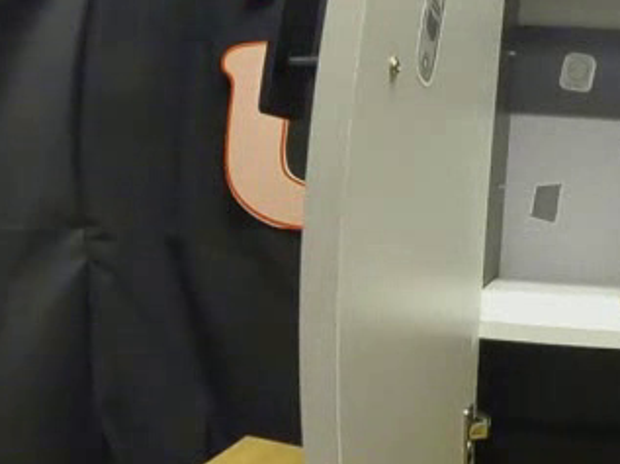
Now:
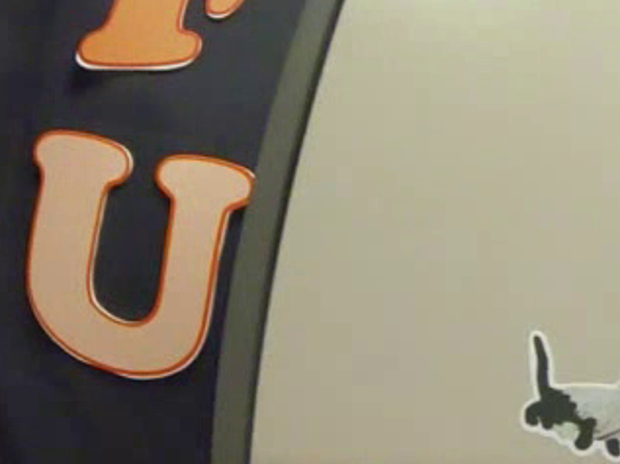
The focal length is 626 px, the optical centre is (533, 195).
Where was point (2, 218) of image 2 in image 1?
[192, 128]
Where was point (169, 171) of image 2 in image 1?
hidden
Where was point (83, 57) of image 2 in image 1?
out of view
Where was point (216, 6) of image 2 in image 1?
out of view
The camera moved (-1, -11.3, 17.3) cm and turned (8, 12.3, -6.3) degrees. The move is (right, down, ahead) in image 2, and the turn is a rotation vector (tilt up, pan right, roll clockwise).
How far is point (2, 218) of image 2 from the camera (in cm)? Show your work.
Match in image 1: (192, 128)
Lens distortion: too large to triangulate
Depth by eye ≈ 61.5 cm
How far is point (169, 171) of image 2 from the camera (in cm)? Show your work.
Match in image 1: hidden, so can't triangulate
Depth by eye ≈ 67.8 cm
